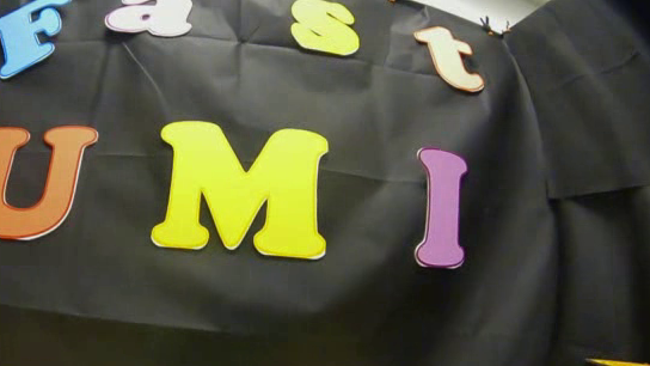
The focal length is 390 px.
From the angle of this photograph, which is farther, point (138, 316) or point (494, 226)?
point (494, 226)

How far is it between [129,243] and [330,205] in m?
0.406

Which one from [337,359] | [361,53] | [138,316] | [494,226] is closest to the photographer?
[138,316]

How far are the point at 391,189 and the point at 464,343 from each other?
0.407 m

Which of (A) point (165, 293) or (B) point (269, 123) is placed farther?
(B) point (269, 123)

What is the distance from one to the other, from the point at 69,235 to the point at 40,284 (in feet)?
0.415

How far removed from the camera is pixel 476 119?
3.121 ft

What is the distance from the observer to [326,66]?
92.5cm

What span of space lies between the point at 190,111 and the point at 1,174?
0.430 meters

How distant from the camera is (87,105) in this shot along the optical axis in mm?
712

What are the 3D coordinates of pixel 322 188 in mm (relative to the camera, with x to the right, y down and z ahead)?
(-6, 12, 789)

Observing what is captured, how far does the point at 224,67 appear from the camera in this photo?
2.723 ft

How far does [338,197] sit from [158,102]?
43.7 centimetres

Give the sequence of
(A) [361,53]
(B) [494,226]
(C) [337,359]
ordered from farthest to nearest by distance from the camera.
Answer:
(A) [361,53], (B) [494,226], (C) [337,359]

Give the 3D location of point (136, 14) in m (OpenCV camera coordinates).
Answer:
(-0.402, -0.520, 0.818)

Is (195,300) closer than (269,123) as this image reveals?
Yes

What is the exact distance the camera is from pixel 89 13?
31.04 inches

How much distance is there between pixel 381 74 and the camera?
980 millimetres

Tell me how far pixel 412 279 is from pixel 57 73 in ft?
3.098

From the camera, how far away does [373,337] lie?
2.477 feet

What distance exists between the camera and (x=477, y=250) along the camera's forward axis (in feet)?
2.719

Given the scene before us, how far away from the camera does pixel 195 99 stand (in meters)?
0.779

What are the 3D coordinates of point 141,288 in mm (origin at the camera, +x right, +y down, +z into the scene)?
(-332, 216, 613)
